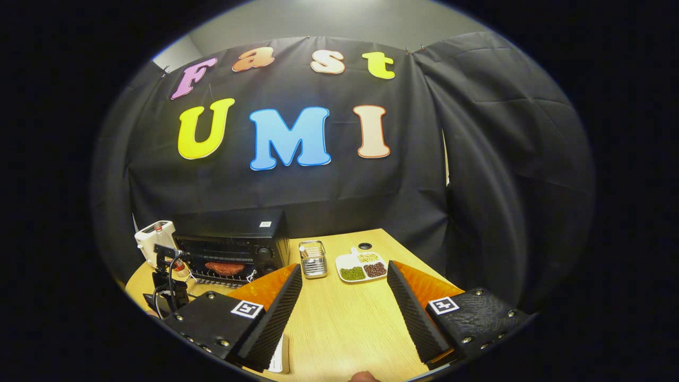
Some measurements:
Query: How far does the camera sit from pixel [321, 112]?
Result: It's 650mm away.
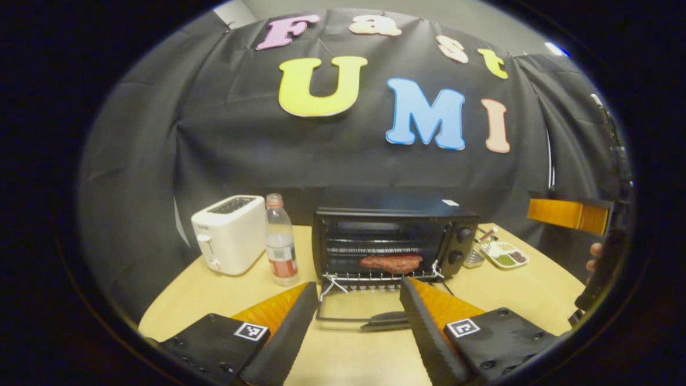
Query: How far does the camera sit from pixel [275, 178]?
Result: It's 679mm away.
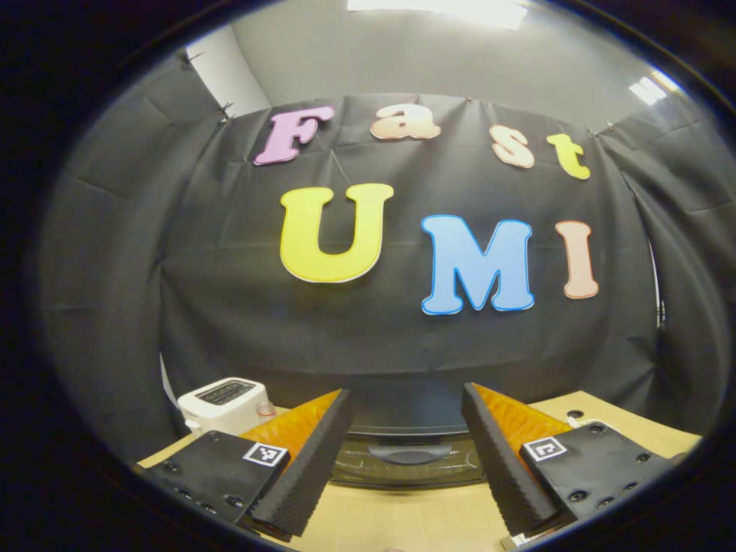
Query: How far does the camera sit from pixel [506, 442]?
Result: It's 64mm away.
